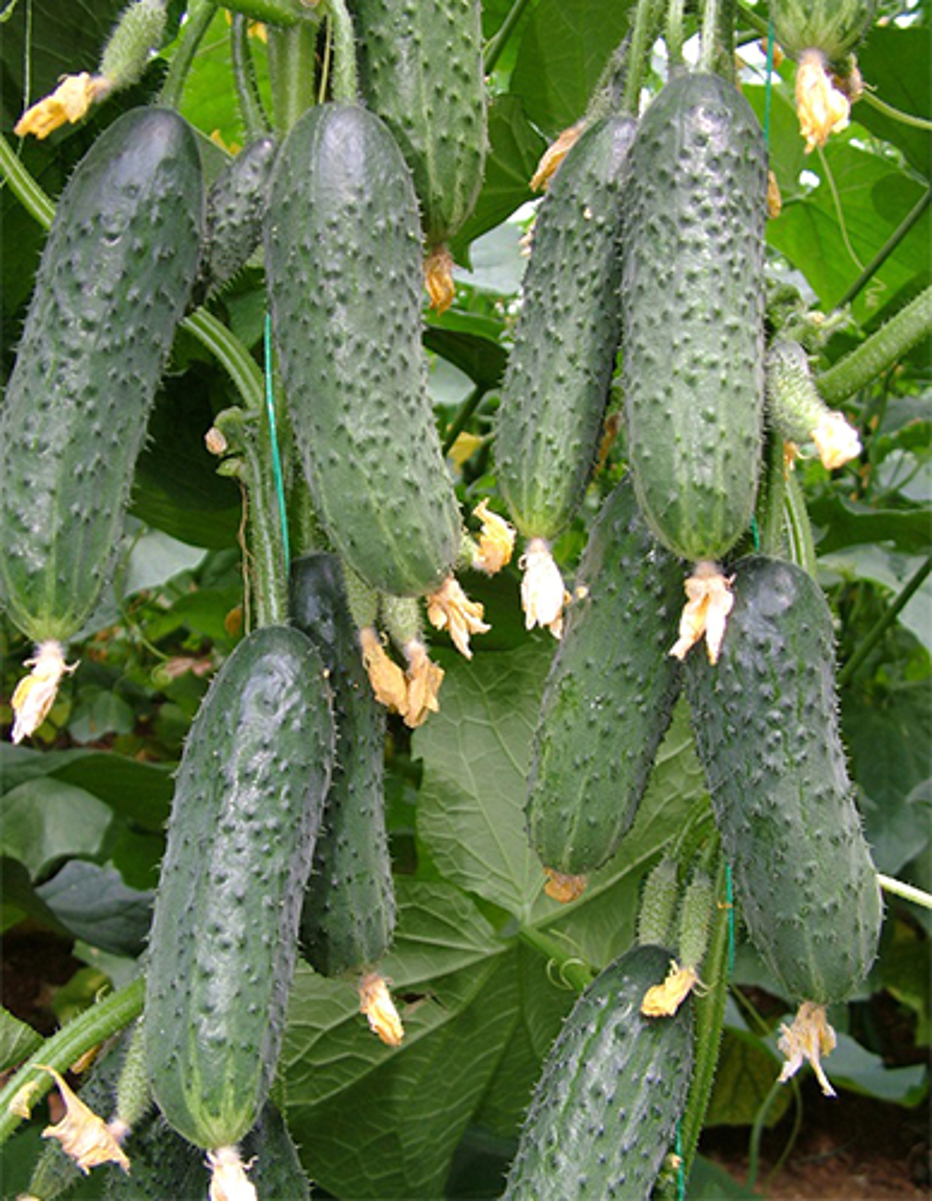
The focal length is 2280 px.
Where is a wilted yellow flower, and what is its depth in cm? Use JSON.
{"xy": [705, 611], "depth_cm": 48.0}
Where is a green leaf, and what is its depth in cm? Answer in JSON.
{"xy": [484, 777], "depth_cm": 72.2}
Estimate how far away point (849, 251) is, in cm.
91.3
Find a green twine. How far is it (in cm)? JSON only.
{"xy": [275, 440], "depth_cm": 51.3}
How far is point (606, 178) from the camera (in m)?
0.51
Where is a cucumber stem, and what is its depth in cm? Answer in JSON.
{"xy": [707, 1026], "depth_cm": 55.3}
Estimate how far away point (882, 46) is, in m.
0.75
